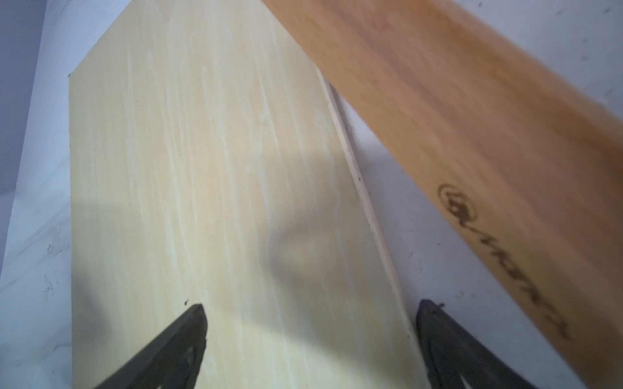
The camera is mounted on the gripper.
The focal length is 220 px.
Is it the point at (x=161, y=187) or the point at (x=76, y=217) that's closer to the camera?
the point at (x=161, y=187)
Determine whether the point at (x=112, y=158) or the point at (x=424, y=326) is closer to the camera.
the point at (x=424, y=326)
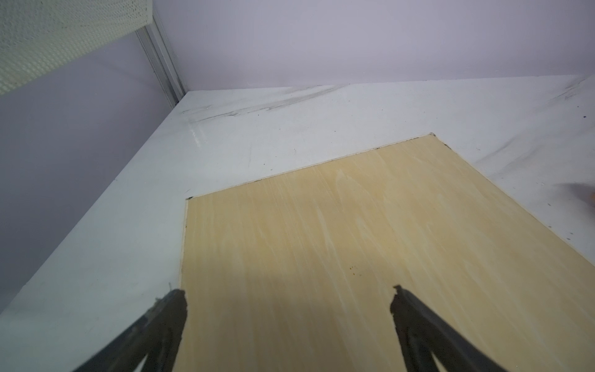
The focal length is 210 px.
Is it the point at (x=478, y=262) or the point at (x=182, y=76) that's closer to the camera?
the point at (x=478, y=262)
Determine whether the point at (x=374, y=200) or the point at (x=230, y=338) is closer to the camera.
the point at (x=230, y=338)
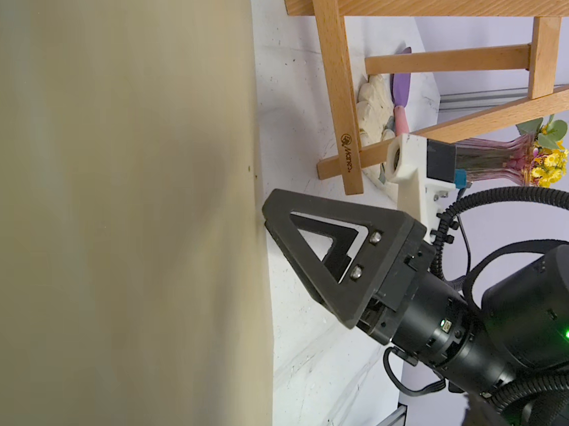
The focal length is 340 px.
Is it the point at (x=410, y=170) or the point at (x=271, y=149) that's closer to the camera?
the point at (x=410, y=170)
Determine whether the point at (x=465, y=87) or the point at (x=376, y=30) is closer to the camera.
the point at (x=376, y=30)
